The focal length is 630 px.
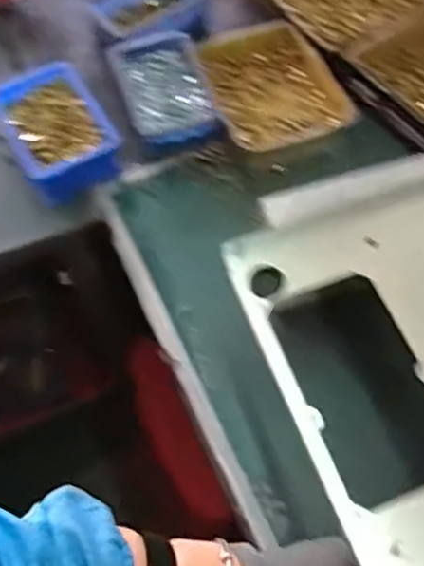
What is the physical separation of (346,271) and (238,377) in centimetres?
15.6

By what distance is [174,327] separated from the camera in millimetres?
617

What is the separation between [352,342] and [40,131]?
0.396 m

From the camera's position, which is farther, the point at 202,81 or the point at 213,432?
the point at 202,81

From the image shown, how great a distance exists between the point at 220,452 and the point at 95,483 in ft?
2.673

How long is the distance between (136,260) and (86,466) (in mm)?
758

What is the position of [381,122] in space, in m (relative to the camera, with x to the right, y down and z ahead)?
(0.191, -0.181, 0.702)

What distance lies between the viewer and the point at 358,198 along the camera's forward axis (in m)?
0.539

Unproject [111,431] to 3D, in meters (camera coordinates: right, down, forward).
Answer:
(-0.205, 0.302, 1.298)

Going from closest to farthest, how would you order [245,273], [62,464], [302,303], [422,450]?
[245,273] → [422,450] → [302,303] → [62,464]

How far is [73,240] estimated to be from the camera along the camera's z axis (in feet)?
3.649

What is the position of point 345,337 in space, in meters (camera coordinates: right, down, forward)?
(0.129, 0.052, 0.608)

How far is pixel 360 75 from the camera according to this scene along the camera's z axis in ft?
2.317

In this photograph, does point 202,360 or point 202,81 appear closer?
point 202,360

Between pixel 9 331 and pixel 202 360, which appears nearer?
pixel 202 360

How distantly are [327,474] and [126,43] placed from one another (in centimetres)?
53.7

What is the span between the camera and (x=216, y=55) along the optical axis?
0.759 meters

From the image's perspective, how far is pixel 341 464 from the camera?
59.3 cm

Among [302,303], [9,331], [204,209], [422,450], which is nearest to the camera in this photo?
[422,450]

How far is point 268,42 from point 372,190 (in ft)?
1.029

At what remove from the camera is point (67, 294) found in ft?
3.754

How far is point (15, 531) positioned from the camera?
34.6 cm

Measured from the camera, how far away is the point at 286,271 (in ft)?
1.657
